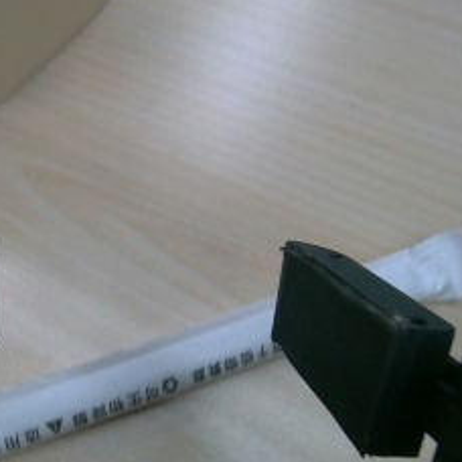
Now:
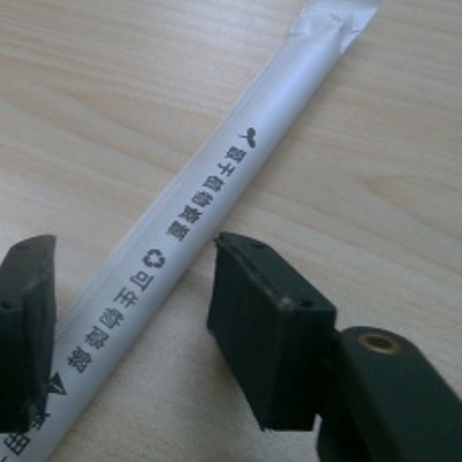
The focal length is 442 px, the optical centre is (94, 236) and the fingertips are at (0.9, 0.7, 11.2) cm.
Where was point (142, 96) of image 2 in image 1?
[197, 234]
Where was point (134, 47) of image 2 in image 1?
[189, 186]
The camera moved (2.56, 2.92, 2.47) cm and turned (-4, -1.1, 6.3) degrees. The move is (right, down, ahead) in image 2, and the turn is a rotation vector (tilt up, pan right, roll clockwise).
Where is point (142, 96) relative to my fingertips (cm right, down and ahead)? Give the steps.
Match in image 1: (197, 234)
Lens distortion: small
Without the rotation = (197, 234) rotated by (4, 1.1, -6.3) degrees = (204, 191)
Disparity in y = 191 - 96 = 95 px
Pixels from centre = 191 - 236 = -45 px
Depth = (focal length * move down - pixels from centre * move ahead) / disparity = (442 * 2.92 - (-45) * 2.47) / 95 = (1290.64 - (-111.15)) / 95 = 1401.79 / 95 = 14.8 cm
Right of the camera = (x - centre x) * depth / focal length = (142 - 94) * 14.8 / 442 = 1.6 cm
Down from the camera = (y - centre y) * depth / focal length = (96 - 236) * 14.8 / 442 = -4.7 cm
From the fingertips = (right, down, depth) - fingertips = (1.6, -4.7, 14.8) - (0.9, 0.7, 11.2) = (0.7, -5.4, 3.6) cm
Between the fingers? no
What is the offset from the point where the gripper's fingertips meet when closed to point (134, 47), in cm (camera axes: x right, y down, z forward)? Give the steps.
Match in image 1: (189, 186)
Lens distortion: small
Without the rotation = (189, 186) rotated by (4, 1.1, -6.3) degrees = (191, 143)
Disparity in y = 143 - 47 = 96 px
Pixels from centre = 143 - 236 = -93 px
Depth = (focal length * move down - pixels from centre * move ahead) / disparity = (442 * 2.92 - (-93) * 2.47) / 96 = (1290.64 - (-229.71)) / 96 = 1520.35 / 96 = 15.8 cm
Right of the camera = (x - centre x) * depth / focal length = (134 - 94) * 15.8 / 442 = 1.4 cm
Down from the camera = (y - centre y) * depth / focal length = (47 - 236) * 15.8 / 442 = -6.8 cm
From the fingertips = (right, down, depth) - fingertips = (1.4, -6.8, 15.8) - (0.9, 0.7, 11.2) = (0.5, -7.5, 4.6) cm
Between the fingers? no
